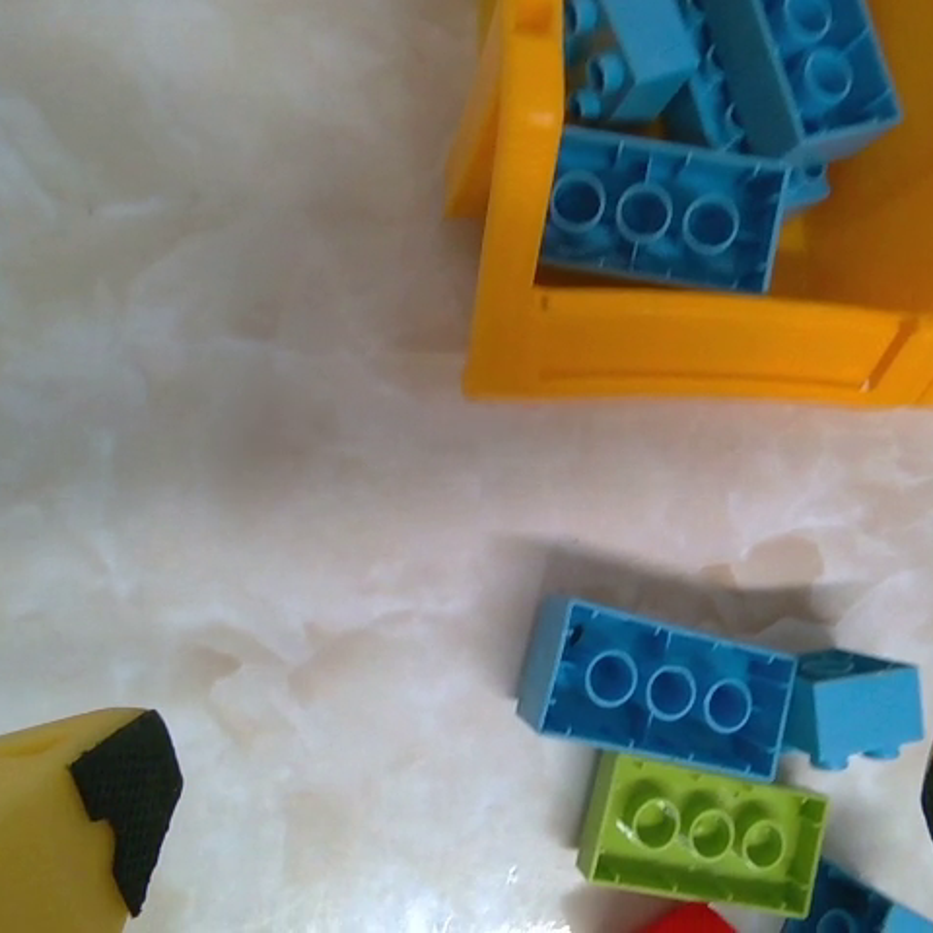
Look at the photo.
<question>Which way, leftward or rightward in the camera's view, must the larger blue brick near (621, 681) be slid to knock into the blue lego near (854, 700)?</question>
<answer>Rightward.</answer>
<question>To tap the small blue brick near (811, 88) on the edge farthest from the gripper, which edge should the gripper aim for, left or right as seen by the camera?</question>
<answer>Right.</answer>
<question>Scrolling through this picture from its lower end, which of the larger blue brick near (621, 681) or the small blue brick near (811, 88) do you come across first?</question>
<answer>The larger blue brick.</answer>
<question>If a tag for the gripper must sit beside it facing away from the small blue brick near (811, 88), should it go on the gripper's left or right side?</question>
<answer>Left.</answer>
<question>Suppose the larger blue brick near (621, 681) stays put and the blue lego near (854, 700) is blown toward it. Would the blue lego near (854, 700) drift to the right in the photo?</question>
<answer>No.</answer>
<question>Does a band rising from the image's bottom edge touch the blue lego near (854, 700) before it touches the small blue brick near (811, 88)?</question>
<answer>Yes.</answer>
